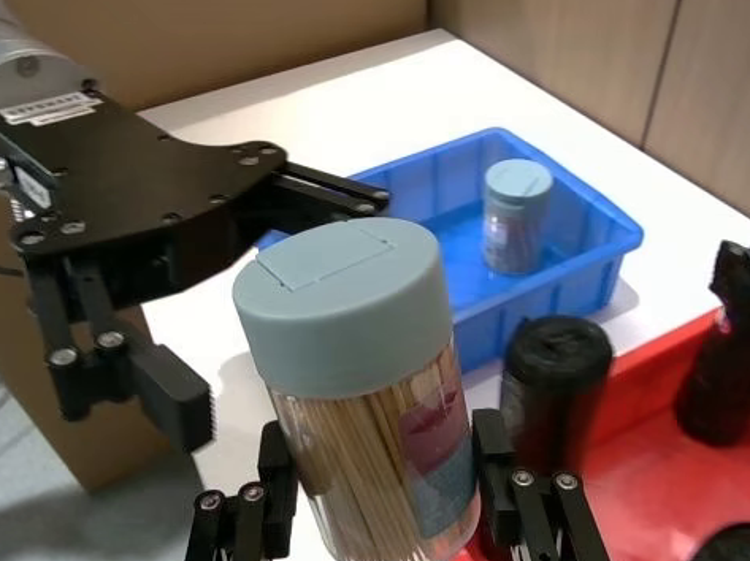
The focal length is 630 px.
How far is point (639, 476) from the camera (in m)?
0.373
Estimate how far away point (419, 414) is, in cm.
13.1
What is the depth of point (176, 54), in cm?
73.9
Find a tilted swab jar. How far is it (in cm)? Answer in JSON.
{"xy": [357, 387], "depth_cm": 12.3}
